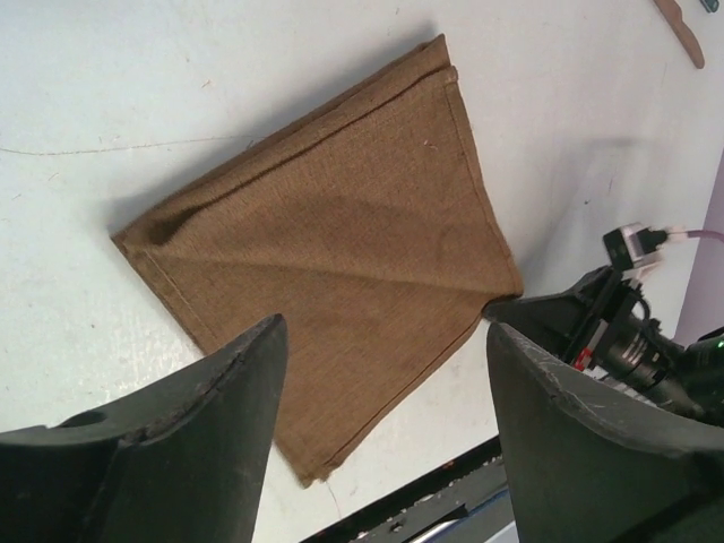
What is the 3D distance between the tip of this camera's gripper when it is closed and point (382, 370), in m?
0.239

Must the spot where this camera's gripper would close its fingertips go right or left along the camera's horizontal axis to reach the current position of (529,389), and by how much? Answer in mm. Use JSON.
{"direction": "right", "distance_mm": 28}

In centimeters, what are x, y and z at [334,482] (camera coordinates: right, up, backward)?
(-2.2, -17.0, -39.1)

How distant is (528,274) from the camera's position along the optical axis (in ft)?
1.555

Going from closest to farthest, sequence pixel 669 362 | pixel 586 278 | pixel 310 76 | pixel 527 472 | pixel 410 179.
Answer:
1. pixel 527 472
2. pixel 310 76
3. pixel 410 179
4. pixel 669 362
5. pixel 586 278

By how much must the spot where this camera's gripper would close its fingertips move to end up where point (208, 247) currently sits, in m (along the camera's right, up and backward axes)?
(-0.091, 0.032, -0.122)

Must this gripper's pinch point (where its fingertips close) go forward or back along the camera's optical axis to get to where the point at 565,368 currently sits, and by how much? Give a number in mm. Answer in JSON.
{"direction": "back", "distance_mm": 50}

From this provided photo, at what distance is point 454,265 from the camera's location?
393mm

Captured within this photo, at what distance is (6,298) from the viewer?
23.0 centimetres

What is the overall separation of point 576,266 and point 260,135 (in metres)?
0.390

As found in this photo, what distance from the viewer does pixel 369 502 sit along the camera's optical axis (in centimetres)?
42.6

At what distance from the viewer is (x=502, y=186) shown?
0.412 m

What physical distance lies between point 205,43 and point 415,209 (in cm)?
17.2

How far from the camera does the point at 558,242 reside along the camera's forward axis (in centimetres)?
48.9

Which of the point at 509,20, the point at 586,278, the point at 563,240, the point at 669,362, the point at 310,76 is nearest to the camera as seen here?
the point at 310,76

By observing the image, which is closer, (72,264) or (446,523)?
(72,264)

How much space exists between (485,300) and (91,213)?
12.32 inches

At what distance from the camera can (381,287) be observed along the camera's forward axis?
0.361 metres

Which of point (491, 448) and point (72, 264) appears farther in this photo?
point (491, 448)

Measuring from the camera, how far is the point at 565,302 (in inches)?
16.55

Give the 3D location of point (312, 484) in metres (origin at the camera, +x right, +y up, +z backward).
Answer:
(-0.038, -0.166, -0.379)

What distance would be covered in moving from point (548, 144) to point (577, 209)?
0.317 feet

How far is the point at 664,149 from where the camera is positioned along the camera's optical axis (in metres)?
0.572

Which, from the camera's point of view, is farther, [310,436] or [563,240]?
[563,240]

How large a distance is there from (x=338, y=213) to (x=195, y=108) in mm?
106

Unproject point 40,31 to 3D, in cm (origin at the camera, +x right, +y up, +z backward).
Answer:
(-13.4, 10.0, -21.0)

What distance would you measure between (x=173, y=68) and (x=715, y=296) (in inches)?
33.90
